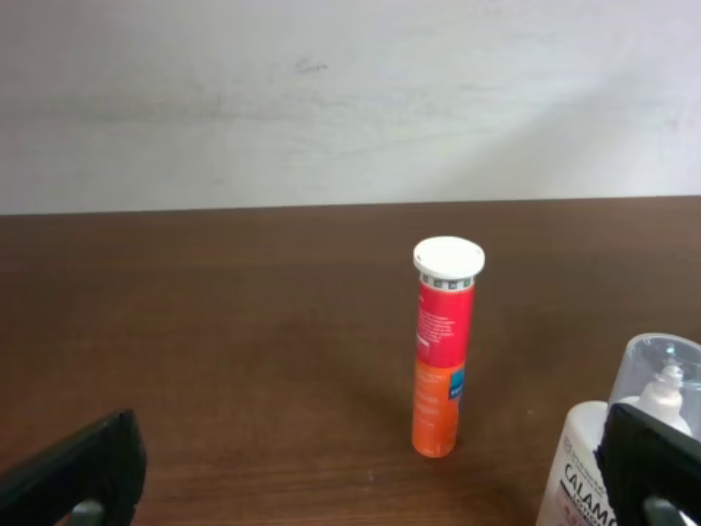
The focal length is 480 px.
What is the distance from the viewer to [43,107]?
584 millimetres

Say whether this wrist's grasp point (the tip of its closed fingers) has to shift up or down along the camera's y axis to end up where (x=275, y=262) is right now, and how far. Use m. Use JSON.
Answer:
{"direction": "up", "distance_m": 0.035}

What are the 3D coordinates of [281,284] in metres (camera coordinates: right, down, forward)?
(-0.068, 0.021, 0.476)

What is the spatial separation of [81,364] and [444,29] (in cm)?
49.8

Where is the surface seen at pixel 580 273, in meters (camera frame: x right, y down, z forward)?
(0.234, 0.011, 0.468)

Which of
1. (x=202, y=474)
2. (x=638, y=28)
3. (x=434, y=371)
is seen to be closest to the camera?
(x=434, y=371)

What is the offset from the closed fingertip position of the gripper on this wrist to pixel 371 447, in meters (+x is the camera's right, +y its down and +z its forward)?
(0.009, 0.084, 0.206)

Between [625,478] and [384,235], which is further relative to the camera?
[384,235]

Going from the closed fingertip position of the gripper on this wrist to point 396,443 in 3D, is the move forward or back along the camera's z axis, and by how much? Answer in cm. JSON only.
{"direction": "forward", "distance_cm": 20.8}

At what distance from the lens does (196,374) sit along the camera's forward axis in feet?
1.21

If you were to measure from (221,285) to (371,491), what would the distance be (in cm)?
27.1

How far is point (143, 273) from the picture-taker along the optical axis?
0.51 m

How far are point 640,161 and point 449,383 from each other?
0.52 m

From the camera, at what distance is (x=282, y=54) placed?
1.815 feet

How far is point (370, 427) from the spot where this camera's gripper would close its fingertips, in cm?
23.3

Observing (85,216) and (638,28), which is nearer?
(638,28)

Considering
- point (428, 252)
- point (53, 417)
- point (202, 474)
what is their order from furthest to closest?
1. point (53, 417)
2. point (202, 474)
3. point (428, 252)

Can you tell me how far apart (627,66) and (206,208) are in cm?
56.1

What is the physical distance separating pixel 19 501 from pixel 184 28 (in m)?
0.58

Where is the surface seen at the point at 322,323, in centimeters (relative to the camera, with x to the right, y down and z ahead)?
(-2.4, 5.3, 41.8)

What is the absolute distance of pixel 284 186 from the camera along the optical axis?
631mm

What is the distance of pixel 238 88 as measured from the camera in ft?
1.88

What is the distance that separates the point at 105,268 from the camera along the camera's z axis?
0.52m

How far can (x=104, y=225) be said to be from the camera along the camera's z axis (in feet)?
2.02

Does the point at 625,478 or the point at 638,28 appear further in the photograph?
the point at 638,28

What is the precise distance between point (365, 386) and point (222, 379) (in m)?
0.11

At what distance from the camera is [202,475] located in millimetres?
291
